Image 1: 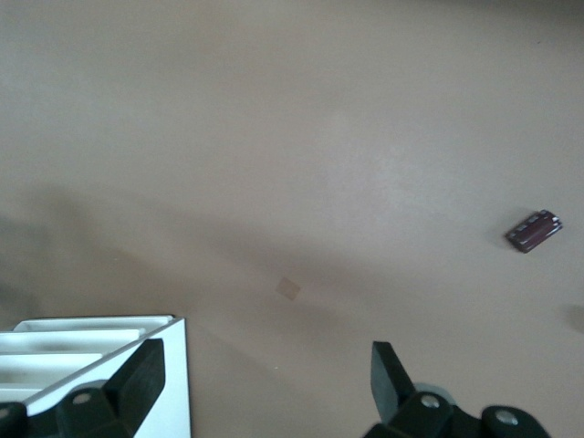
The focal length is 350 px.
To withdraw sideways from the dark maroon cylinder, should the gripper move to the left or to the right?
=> left
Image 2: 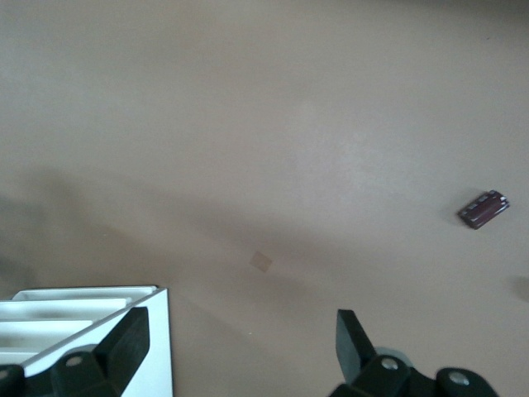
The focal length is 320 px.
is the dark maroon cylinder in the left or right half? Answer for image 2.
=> right
